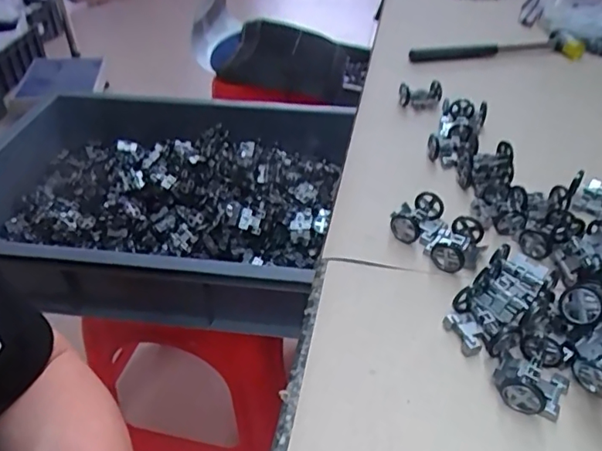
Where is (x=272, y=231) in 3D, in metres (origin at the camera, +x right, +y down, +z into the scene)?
(-0.041, 0.008, 0.763)

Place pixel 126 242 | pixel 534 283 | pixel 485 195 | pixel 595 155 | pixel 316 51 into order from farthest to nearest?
1. pixel 316 51
2. pixel 595 155
3. pixel 126 242
4. pixel 485 195
5. pixel 534 283

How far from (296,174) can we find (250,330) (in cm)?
26.5

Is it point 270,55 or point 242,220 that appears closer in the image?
point 242,220

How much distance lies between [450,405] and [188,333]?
497 mm

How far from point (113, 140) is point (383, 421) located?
2.191 ft

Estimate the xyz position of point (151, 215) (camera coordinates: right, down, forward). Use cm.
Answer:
(-21.2, -1.5, 76.1)

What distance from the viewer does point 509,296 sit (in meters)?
0.396

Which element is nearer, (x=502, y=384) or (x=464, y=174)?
(x=502, y=384)

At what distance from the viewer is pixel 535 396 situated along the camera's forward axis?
13.09 inches

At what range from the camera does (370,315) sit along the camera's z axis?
1.362 feet

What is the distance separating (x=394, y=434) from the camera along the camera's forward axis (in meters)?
0.333

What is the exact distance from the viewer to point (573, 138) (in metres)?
0.942

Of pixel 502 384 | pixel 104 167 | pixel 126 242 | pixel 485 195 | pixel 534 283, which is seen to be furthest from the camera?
pixel 104 167

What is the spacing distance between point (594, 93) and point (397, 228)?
54.4cm

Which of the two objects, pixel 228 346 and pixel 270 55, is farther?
pixel 270 55

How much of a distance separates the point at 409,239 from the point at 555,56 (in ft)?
1.578

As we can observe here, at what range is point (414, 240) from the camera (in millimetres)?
461

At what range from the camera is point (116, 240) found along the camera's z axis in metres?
0.743

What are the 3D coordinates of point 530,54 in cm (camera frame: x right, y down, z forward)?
(33.4, -24.9, 78.3)

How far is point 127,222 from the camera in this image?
75.1 centimetres

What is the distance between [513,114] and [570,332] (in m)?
0.702

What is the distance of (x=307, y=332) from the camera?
0.394 metres
